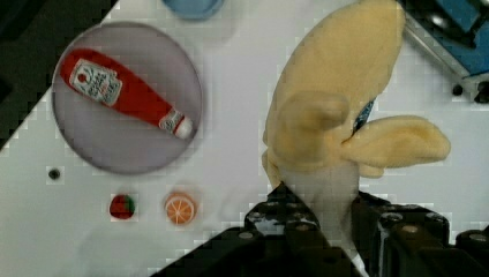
How wide should I open the fingers to get around the orange slice at 180,207 in metres?

0.049 metres

Give me the depth of the round grey plate at 126,147. [metres]

0.593 metres

